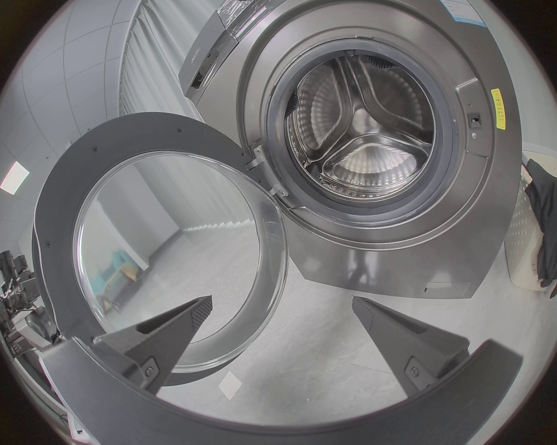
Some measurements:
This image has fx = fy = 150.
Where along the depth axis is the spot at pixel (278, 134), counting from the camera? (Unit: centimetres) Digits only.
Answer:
27.0
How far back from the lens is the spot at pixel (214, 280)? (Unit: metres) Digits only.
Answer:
0.987
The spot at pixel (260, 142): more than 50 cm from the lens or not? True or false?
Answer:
False
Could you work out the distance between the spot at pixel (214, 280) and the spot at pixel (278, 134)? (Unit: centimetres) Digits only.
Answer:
102.9
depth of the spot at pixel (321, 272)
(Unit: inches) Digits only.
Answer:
19.5
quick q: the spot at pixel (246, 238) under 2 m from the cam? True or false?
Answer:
True
